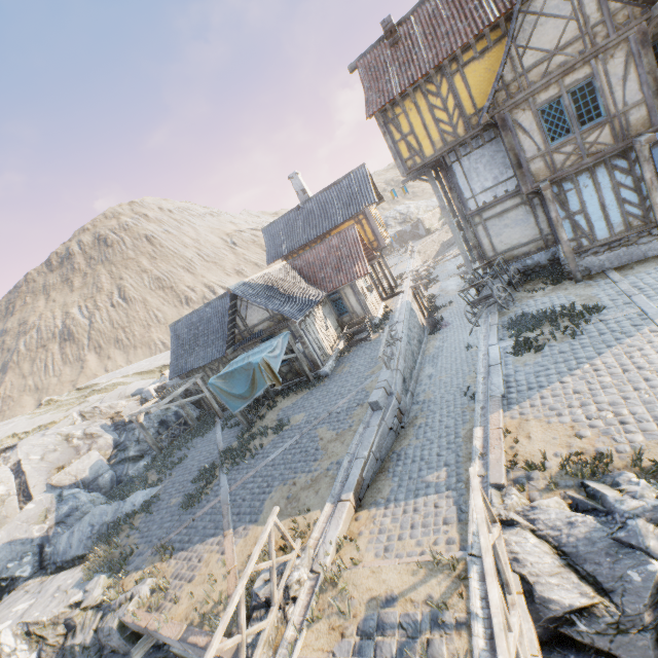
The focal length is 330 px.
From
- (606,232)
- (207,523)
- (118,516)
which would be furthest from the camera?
(118,516)

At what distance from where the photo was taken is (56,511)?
14781mm

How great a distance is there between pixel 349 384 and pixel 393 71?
552 inches

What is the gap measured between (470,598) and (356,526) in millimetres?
3166

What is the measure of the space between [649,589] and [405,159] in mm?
15692

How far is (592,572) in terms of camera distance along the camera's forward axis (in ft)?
15.2

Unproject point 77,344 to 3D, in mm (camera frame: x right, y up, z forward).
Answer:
(-52529, -3330, 68750)

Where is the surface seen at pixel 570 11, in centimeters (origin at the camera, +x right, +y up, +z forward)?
(737, 969, 1005)

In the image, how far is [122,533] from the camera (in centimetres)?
1290

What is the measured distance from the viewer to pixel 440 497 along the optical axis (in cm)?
736

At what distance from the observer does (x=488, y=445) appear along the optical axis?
24.8 ft

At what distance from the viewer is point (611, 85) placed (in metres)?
10.3

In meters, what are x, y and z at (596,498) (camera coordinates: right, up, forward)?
(4.33, -2.74, 5.32)

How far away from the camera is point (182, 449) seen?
18359 millimetres

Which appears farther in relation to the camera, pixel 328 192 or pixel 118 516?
pixel 328 192

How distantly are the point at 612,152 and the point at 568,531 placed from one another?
40.1ft

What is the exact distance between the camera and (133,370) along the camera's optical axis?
34656mm

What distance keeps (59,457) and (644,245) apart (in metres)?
29.9

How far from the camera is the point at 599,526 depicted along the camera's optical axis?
4887 millimetres

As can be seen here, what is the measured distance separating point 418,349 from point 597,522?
1510 cm

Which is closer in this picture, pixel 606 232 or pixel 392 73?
pixel 606 232

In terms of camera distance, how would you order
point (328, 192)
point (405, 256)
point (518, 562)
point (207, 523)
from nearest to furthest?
point (518, 562)
point (207, 523)
point (328, 192)
point (405, 256)

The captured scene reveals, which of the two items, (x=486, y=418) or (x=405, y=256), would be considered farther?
(x=405, y=256)
